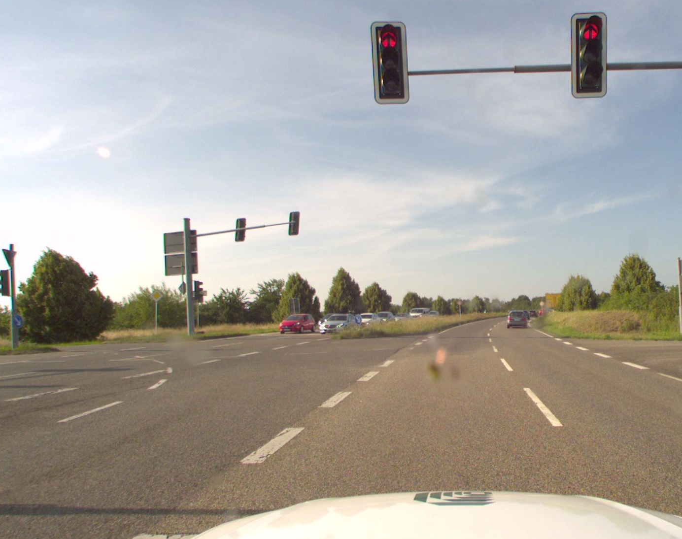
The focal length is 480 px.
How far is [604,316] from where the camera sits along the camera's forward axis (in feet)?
95.9

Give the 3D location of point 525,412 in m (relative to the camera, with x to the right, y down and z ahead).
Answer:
(2.74, 2.10, 6.57)

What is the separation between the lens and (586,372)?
10576mm

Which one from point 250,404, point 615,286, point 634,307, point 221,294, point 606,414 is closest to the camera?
point 606,414

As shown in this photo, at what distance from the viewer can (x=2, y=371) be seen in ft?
52.8

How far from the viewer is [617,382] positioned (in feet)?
29.3

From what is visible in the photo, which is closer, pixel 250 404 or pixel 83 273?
pixel 250 404

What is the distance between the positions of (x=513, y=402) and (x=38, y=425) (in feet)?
22.7

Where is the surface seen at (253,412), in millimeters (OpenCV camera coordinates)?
(-1265, 2187, 7683)

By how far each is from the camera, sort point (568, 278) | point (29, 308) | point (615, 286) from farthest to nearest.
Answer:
1. point (568, 278)
2. point (29, 308)
3. point (615, 286)

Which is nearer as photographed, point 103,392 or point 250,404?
point 250,404

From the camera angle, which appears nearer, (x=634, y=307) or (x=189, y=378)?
(x=189, y=378)

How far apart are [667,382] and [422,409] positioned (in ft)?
18.9

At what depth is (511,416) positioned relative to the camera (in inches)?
253

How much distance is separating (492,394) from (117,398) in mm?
6885

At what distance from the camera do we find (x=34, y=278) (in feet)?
147

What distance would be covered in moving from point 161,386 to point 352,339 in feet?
53.9

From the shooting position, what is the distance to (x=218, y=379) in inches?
472

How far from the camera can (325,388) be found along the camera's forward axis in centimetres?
972

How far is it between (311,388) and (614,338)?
1975cm

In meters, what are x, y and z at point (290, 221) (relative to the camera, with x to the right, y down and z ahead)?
(-2.60, -2.70, 29.93)

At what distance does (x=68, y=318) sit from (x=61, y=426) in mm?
40131

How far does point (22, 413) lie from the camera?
8.66 metres
